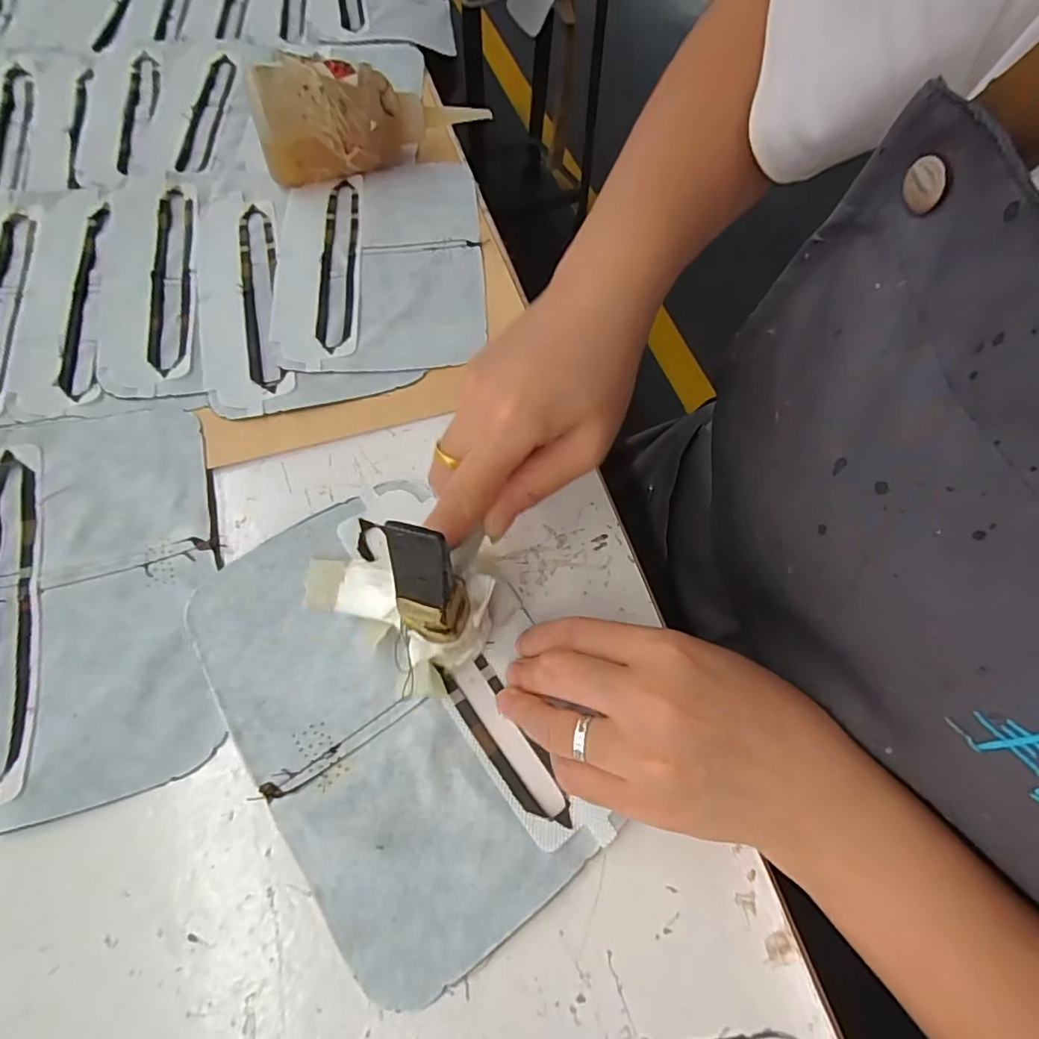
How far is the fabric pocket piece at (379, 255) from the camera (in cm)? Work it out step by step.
Opposite edges: (275, 278), (484, 278)
True size ~ 13.9 cm
Size in the image = 484 - 275 = 209 px
Focal length ~ 560 px
Depth = focal length * true size / size in the image = 560 * 13.9 / 209 = 37.2 cm
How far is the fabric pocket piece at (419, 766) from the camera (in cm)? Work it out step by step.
Opposite edges: (223, 566), (509, 936)
True size ~ 20.6 cm
Size in the image = sqrt((509 - 223)**2 + (936 - 566)**2) = 468 px
Depth = focal length * true size / size in the image = 560 * 20.6 / 468 = 24.6 cm
